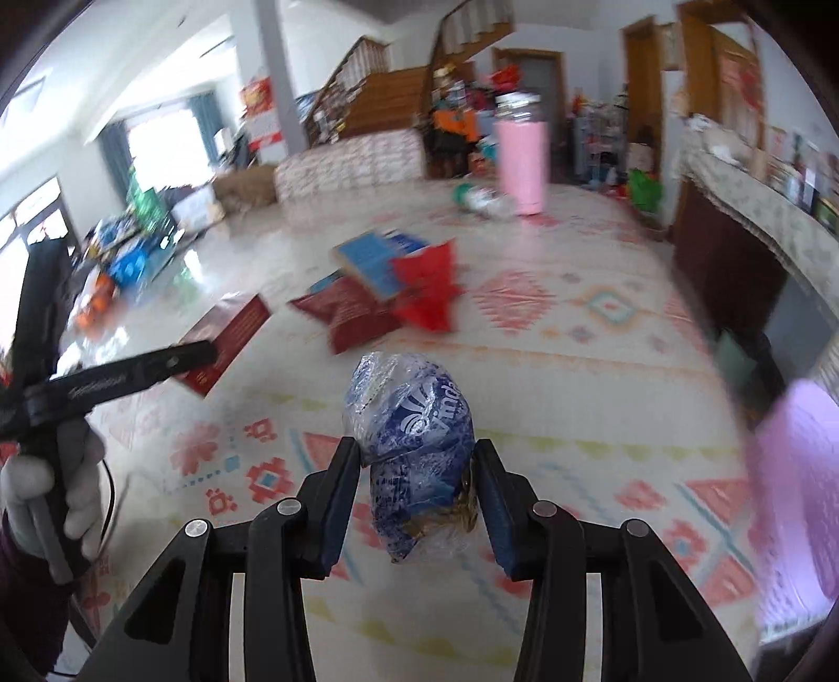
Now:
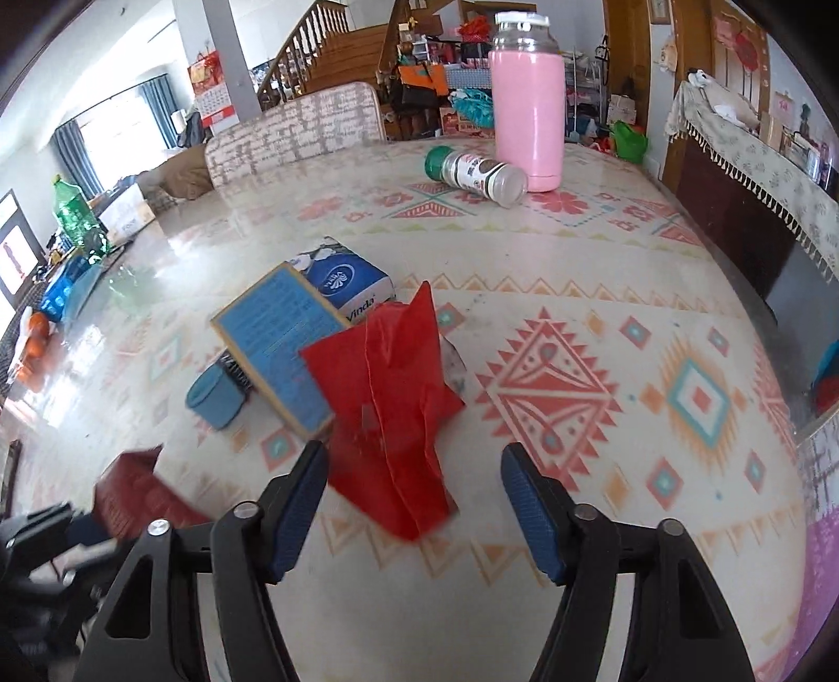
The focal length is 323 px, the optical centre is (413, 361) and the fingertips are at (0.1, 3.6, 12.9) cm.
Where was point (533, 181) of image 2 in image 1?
[523, 207]
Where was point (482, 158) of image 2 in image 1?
[492, 191]
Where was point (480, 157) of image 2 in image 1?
[490, 190]
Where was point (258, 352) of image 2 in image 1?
[362, 263]
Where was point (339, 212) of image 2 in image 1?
[385, 224]
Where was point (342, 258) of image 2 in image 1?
[401, 237]
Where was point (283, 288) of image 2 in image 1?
[373, 241]
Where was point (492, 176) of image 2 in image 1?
[495, 201]
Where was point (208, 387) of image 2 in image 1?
[324, 284]
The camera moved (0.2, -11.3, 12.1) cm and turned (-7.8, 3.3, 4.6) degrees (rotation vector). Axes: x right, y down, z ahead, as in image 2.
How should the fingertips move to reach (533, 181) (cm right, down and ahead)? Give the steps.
Match in image 1: (523, 207)
Lens distortion: significant, but it mostly cancels in the depth
With the camera's turn undone = (523, 207) rotated by (7.8, -3.3, -4.6) degrees = (495, 144)
Parallax in x = 495 - 533 = -38 px
Pixels from centre = 495 - 413 = 82 px
Depth = (focal length · move right - pixels from centre · move ahead) / parallax = (323 · 0.2 - 82 · 12.1) / (-38) = (64.6 - 992.2) / (-38) = -927.6 / (-38) = 24.4 cm
Right of the camera ≈ 10.9 cm
Down from the camera ≈ -16.3 cm
From the fingertips = (right, down, depth) - fingertips = (10.9, -16.3, 24.4) - (0.1, 3.6, 12.9) = (10.8, -19.9, 11.5) cm
Is that point where the fingertips would close? no
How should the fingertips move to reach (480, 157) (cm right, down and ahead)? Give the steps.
Match in image 1: (490, 190)
Lens distortion: too large to triangulate
Estimated depth ≈ 23.9 cm
Right of the camera ≈ 5.9 cm
Down from the camera ≈ -18.1 cm
From the fingertips = (right, down, depth) - fingertips = (5.9, -18.1, 23.9) - (0.1, 3.6, 12.9) = (5.8, -21.7, 11.0) cm
Is that point where the fingertips would close? no
